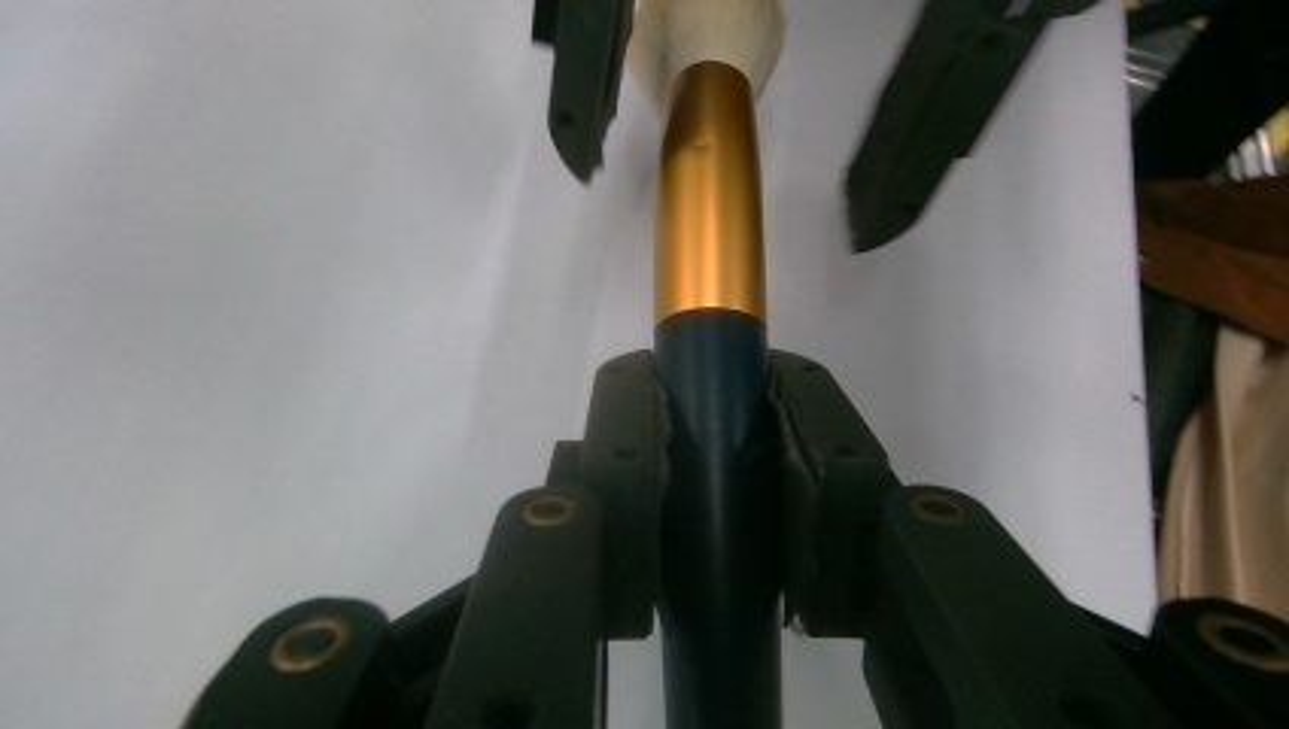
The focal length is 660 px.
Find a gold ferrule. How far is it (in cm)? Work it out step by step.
Position in the image: (709, 250)
Edge pixels: (660, 192), (758, 189)
Span in pixels = √((758 − 660)² + (192 − 189)²) = 98 px
True span ≈ 1.4 cm
Distance = focal length × true span ÷ span in pixels = 660 × 1.4 ÷ 98 = 9.4 cm
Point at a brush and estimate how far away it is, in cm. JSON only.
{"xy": [703, 41], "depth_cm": 9.9}
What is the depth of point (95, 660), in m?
0.11
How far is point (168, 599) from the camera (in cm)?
11.6
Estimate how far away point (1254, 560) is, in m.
0.22
